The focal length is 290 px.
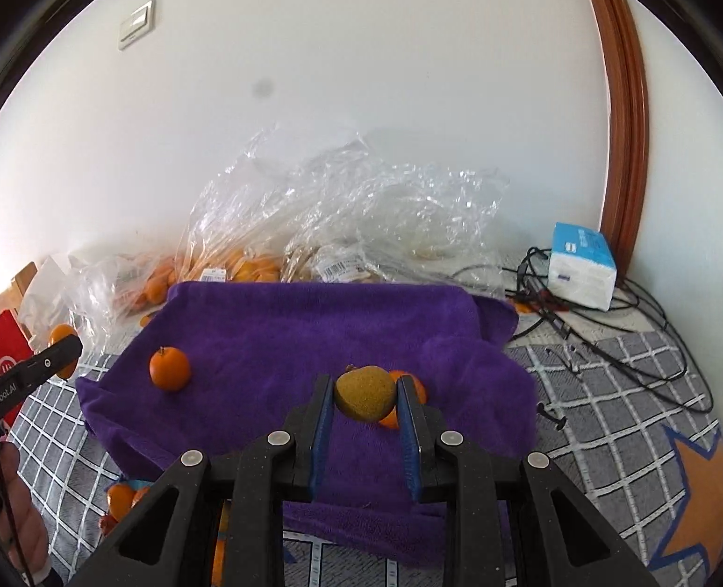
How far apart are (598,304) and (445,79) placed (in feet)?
1.14

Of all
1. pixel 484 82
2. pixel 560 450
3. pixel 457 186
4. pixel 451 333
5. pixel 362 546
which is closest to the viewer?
pixel 362 546

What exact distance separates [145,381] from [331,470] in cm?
20.5

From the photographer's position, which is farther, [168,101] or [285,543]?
[168,101]

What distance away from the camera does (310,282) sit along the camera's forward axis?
0.29 metres

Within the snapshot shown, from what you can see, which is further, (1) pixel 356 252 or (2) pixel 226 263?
(2) pixel 226 263

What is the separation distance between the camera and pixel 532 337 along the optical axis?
235mm

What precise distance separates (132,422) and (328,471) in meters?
0.18

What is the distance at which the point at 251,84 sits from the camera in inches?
12.11

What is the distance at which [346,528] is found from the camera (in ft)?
0.34

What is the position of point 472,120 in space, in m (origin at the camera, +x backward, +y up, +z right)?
(-0.325, 0.242, 0.152)

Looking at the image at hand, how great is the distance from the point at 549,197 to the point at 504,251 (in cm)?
12.4

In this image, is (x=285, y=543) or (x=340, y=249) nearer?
(x=285, y=543)

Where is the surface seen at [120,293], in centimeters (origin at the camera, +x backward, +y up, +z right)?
(-29.4, 0.6, -33.1)

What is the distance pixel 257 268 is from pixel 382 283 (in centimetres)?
16.9

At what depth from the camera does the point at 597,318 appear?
24.8 cm

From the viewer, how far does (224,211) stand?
35.9 cm

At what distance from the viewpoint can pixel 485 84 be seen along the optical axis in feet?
0.97

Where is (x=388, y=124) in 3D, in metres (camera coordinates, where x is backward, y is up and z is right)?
(-0.339, 0.228, 0.035)

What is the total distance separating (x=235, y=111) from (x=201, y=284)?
255mm

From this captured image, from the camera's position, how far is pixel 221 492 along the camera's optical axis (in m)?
0.06

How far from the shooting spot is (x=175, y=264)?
38.0 cm

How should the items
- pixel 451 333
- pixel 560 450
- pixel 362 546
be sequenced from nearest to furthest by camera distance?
1. pixel 362 546
2. pixel 560 450
3. pixel 451 333
